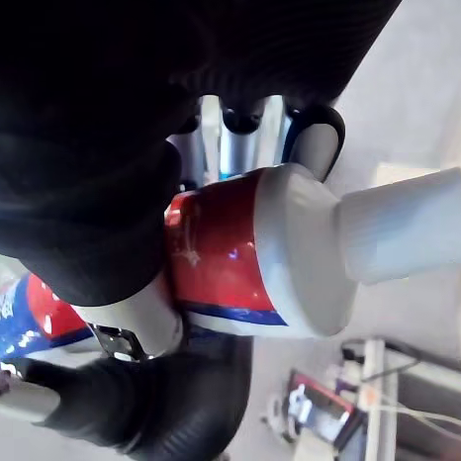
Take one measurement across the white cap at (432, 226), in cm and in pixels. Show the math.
Real size ≈ 2.4 cm
Endpoints: (422, 177), (441, 265)
Size in the image = √((441 − 422)² + (265 − 177)²) = 90 px
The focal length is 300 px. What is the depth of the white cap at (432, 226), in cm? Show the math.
Depth = focal length × real size ÷ size in the image = 300 × 2.4 ÷ 90 = 8.0 cm
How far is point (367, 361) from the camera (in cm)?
88.0
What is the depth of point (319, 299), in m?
0.080
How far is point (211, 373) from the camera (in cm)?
10.9
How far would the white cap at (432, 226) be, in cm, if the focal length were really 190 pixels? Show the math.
Depth = focal length × real size ÷ size in the image = 190 × 2.4 ÷ 90 = 5.1 cm
